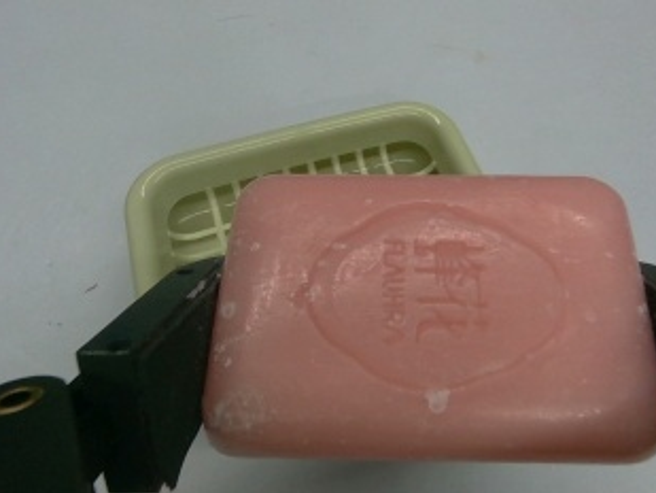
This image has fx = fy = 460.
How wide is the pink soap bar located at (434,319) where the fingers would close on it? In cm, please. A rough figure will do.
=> 5
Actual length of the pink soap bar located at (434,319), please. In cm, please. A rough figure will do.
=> 7
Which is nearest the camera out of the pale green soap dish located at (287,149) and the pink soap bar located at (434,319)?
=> pink soap bar
